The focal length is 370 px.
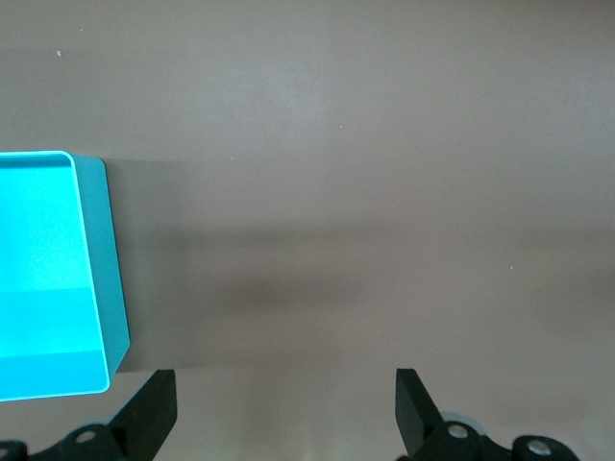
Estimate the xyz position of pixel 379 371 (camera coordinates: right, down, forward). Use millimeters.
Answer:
(121, 240, 652)

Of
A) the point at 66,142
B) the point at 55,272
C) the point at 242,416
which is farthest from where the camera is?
the point at 242,416

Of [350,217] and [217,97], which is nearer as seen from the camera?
[217,97]

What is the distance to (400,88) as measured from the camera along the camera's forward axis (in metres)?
0.55

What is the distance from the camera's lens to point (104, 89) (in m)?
0.51

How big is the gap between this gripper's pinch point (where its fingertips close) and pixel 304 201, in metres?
0.42

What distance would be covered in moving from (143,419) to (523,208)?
64.0 cm

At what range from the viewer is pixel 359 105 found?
0.55 metres

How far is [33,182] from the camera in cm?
52.9

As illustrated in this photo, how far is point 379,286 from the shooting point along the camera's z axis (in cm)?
61.5

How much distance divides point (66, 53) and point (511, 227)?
709 millimetres

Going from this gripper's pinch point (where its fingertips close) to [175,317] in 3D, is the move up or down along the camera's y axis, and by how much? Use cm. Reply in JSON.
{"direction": "down", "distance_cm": 7.1}

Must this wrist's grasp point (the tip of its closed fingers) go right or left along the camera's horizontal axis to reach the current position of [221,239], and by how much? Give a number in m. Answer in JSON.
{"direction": "left", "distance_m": 0.127}

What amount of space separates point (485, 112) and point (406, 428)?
0.56 metres

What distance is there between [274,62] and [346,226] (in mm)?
261

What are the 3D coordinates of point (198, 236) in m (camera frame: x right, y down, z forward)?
(-0.171, 0.003, 0.569)

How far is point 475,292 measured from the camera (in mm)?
634

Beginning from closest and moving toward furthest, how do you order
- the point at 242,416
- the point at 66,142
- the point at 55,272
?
the point at 66,142, the point at 55,272, the point at 242,416

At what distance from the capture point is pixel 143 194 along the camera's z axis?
0.55 m

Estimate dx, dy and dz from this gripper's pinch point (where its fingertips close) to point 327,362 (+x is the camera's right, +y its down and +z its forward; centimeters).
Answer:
(3.9, 15.7, 47.5)

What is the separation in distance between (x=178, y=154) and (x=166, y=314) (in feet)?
0.83

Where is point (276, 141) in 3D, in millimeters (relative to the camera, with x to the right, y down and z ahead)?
(-50, -137, 547)

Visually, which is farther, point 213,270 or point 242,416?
point 242,416

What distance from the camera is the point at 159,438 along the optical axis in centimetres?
13.3

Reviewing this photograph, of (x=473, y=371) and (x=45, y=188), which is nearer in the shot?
(x=45, y=188)

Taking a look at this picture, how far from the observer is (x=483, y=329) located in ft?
2.14

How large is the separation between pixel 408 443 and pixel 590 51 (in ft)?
2.22
